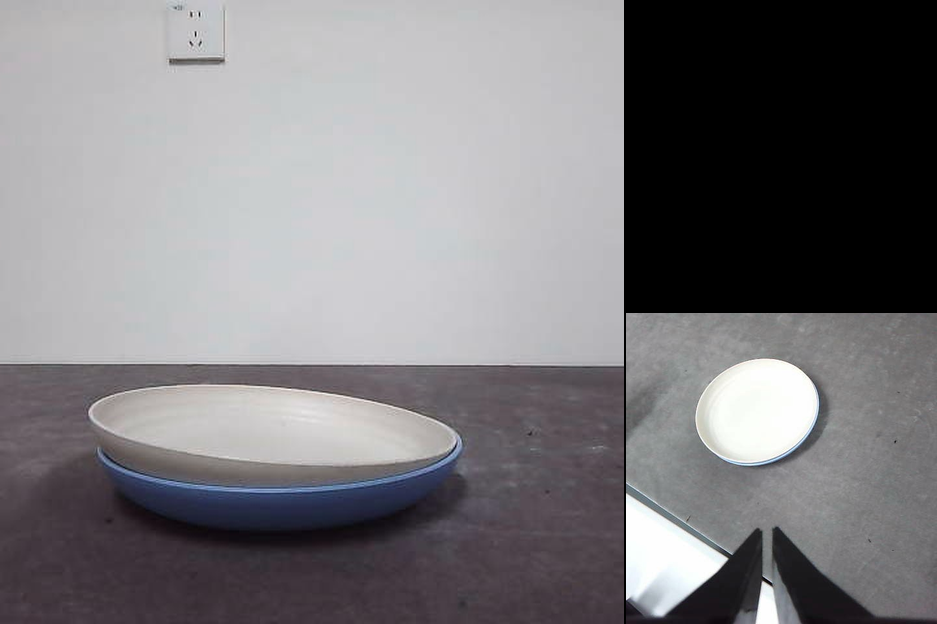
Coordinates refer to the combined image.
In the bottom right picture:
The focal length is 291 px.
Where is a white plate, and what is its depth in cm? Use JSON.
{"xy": [757, 409], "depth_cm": 49.7}
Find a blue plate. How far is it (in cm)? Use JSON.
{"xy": [803, 439], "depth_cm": 43.1}
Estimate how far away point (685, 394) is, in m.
0.576
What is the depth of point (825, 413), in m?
0.469
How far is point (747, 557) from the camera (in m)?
0.094
